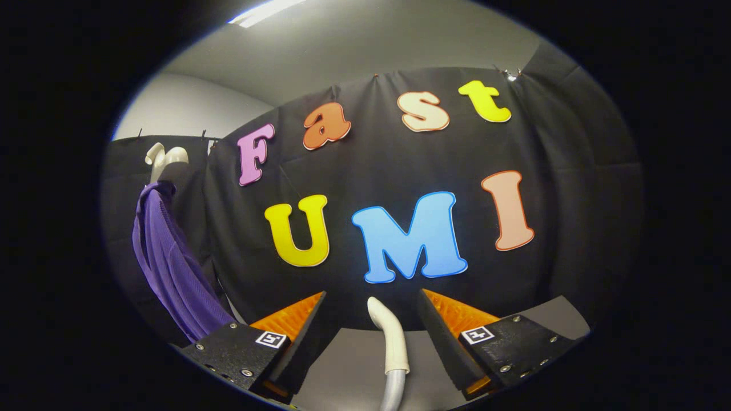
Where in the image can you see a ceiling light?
(262, 11)

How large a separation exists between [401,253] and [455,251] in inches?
6.85

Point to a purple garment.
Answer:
(168,262)

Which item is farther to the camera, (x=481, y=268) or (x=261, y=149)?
(x=261, y=149)

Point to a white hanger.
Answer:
[163,158]

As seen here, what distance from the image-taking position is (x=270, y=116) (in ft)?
2.408

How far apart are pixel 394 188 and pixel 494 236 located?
1.228 ft

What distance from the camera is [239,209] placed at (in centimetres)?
75.8

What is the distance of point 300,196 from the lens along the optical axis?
692 millimetres

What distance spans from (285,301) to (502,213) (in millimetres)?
924

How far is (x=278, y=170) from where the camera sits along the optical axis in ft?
2.373

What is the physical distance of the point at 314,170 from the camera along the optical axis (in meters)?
0.684

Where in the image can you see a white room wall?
(188, 108)

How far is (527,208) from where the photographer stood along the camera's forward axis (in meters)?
0.452

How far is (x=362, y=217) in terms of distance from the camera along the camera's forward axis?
0.629 m

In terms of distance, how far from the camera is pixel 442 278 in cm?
54.6

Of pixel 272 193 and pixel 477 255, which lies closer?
pixel 477 255

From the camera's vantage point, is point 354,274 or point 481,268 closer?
point 481,268

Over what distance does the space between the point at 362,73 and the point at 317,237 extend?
2514 millimetres

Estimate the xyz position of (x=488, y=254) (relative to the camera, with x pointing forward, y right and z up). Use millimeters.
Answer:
(503, 376, -155)

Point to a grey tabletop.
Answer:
(348, 365)

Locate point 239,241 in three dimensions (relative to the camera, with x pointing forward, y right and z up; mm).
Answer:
(738, -641, -158)

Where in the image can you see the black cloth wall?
(571, 200)
